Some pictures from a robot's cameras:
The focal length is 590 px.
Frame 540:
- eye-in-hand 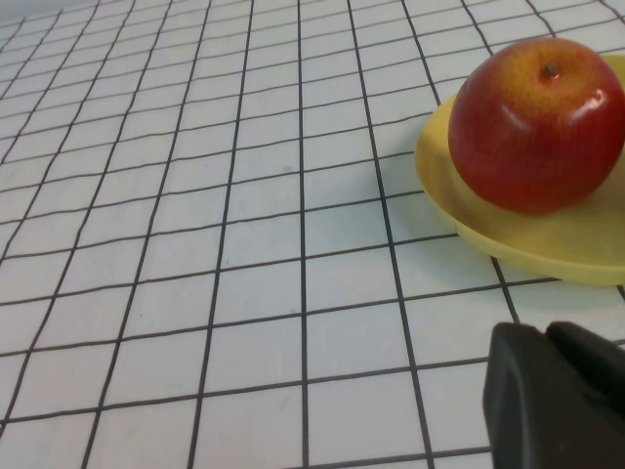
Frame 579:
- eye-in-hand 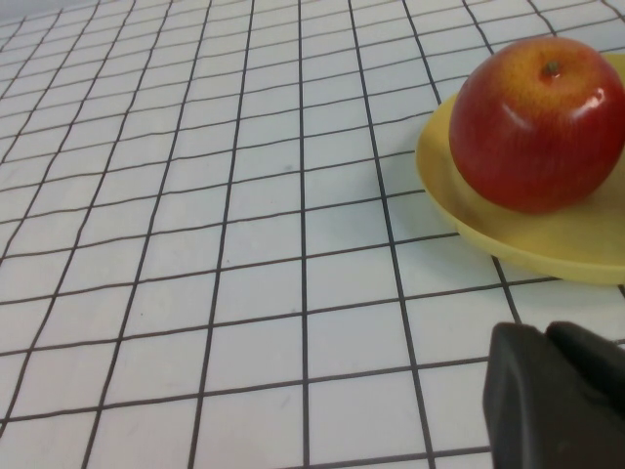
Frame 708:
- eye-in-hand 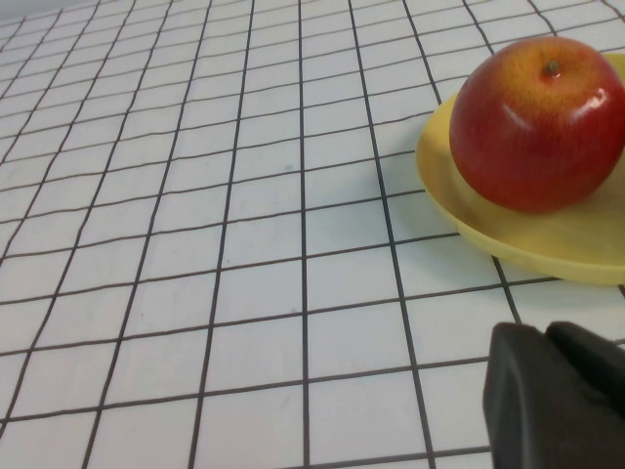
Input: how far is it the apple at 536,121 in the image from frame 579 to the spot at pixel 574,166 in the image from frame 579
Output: 2.6 centimetres
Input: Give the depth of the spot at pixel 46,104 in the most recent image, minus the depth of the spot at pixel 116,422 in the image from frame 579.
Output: 25.3 centimetres
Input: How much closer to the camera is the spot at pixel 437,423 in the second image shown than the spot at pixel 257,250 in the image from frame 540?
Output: 9.8 centimetres
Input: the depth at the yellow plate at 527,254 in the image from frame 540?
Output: 26.5 centimetres
